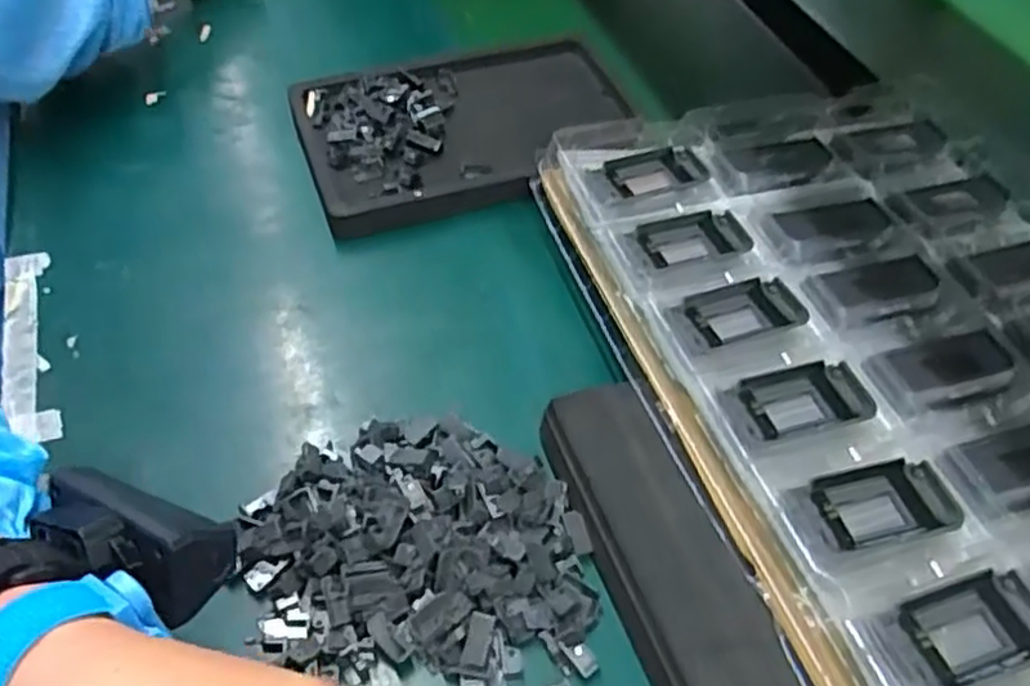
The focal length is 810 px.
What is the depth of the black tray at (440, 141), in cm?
58.5
